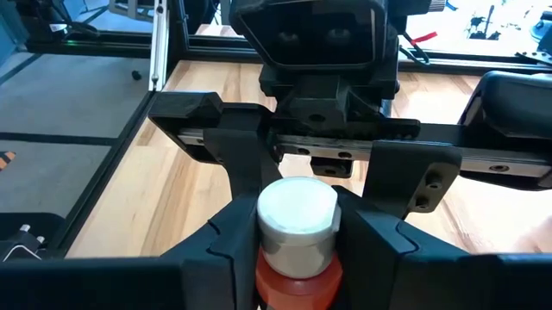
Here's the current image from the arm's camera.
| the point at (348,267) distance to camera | 3.4 inches |
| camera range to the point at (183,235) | 10.6 inches |
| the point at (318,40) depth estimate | 3.8 inches |
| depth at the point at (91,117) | 65.8 inches |
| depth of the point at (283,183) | 3.8 inches |
